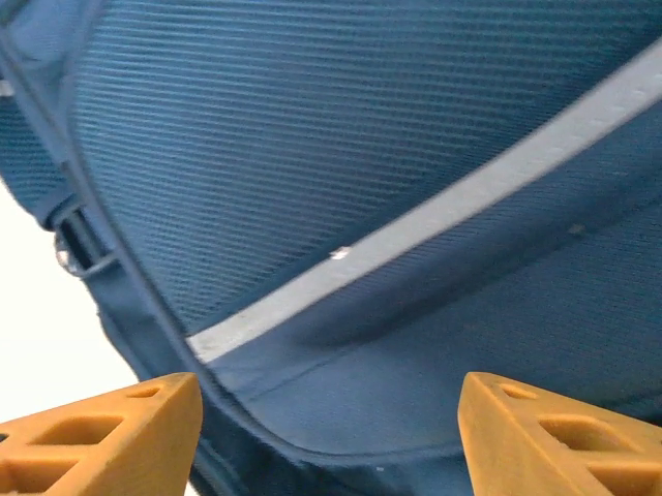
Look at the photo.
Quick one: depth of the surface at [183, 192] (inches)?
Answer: Maybe 5 in.
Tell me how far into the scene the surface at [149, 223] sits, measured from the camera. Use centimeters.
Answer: Around 13 cm.
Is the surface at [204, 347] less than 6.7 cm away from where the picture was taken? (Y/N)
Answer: N
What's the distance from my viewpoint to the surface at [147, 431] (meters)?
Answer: Estimated at 0.07 m.
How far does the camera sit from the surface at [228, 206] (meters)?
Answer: Roughly 0.11 m from the viewpoint.
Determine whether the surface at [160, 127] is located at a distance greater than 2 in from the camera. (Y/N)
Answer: Y
